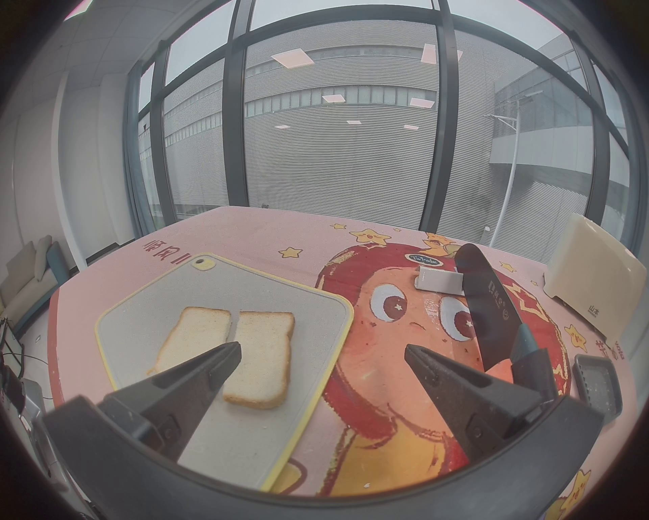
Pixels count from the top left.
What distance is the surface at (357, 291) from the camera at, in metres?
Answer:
0.198 m
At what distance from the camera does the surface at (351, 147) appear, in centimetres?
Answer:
101.5 cm
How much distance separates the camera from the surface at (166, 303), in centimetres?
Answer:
15.7 cm
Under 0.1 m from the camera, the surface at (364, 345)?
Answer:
No
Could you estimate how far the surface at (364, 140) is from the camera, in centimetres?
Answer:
96.9 cm
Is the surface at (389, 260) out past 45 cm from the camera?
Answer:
No
